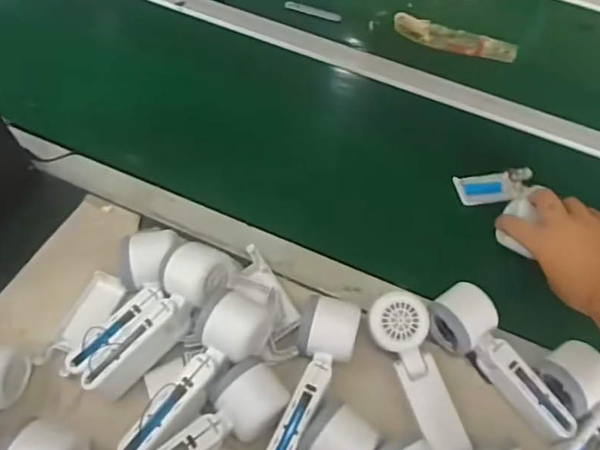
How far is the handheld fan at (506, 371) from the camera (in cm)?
52.1
